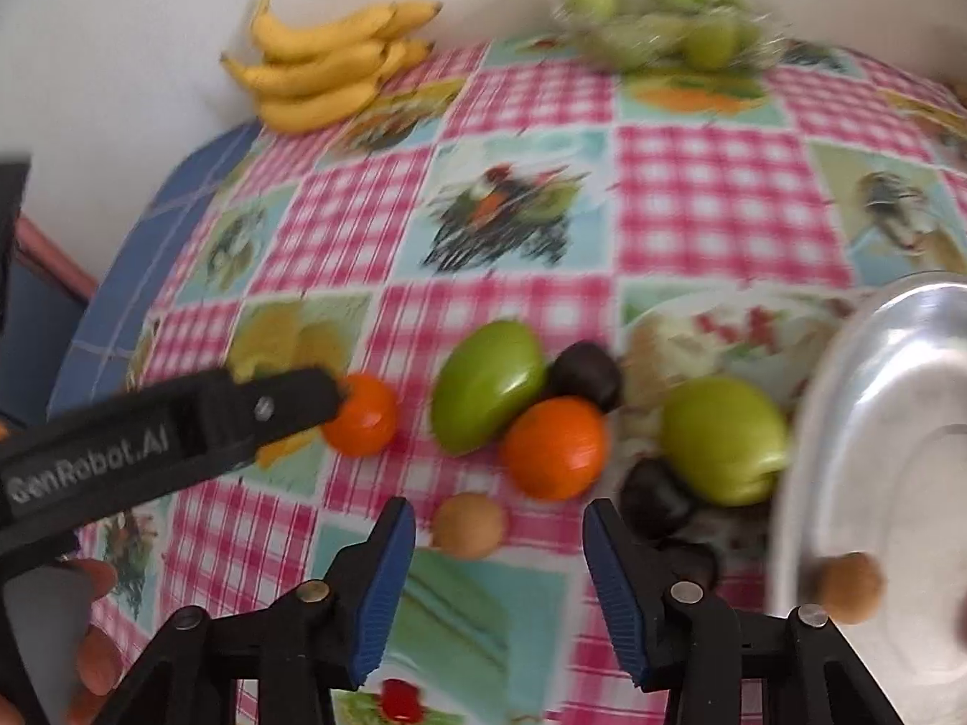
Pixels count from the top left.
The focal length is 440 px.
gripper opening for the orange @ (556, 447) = 36 millimeters
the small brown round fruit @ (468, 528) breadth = 27 millimeters
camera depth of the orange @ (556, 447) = 141 millimeters
